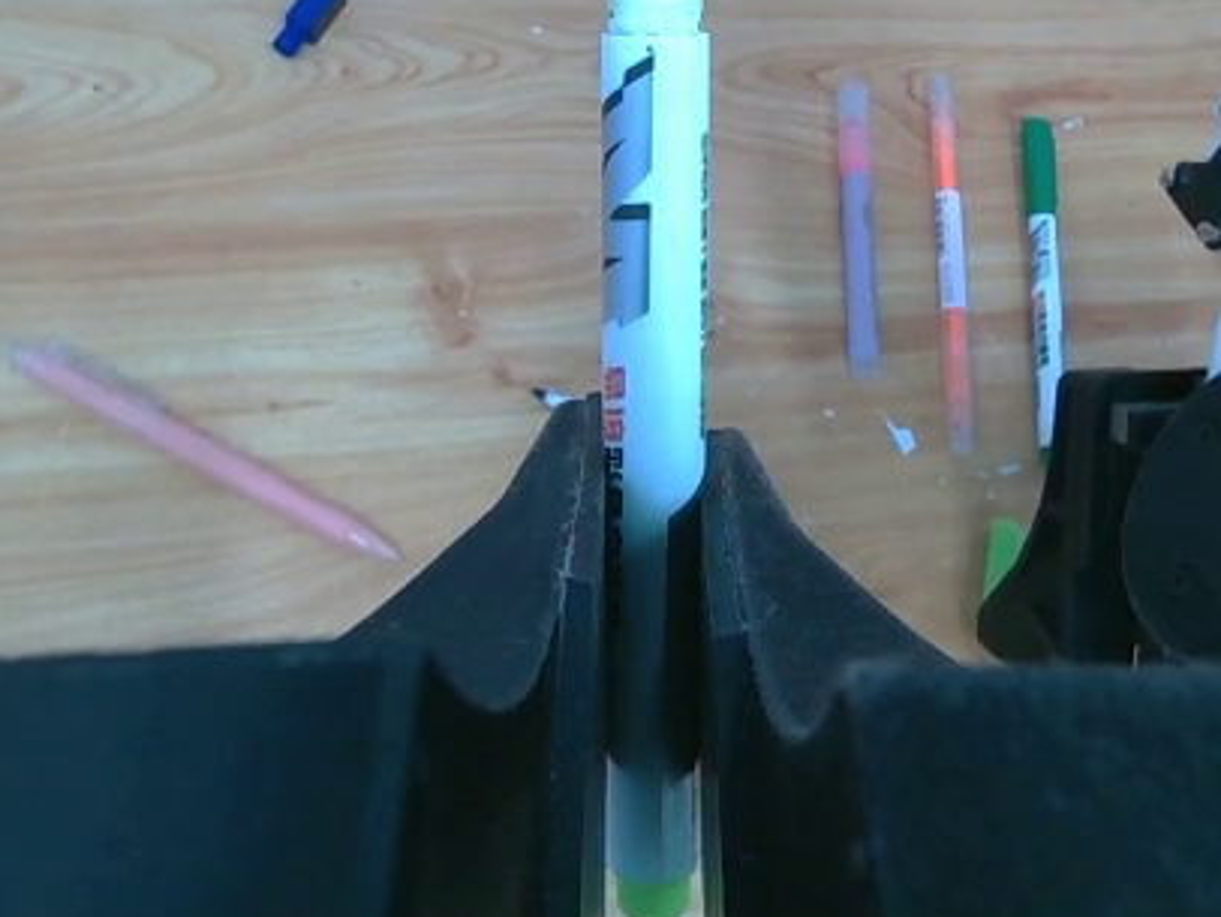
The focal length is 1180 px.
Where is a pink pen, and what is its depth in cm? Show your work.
Location: (55, 365)
Endpoints: (19, 346), (397, 558)
Size in pixels = √((397 − 19)² + (558 − 346)²) = 433 px
Actual size ≈ 14.2 cm
Distance = focal length × actual size ÷ size in pixels = 1180 × 14.2 ÷ 433 = 38.7 cm
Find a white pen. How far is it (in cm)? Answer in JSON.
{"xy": [657, 43], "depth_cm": 10.4}
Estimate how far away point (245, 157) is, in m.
0.418
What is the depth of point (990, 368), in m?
0.441
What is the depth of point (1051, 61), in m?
0.495
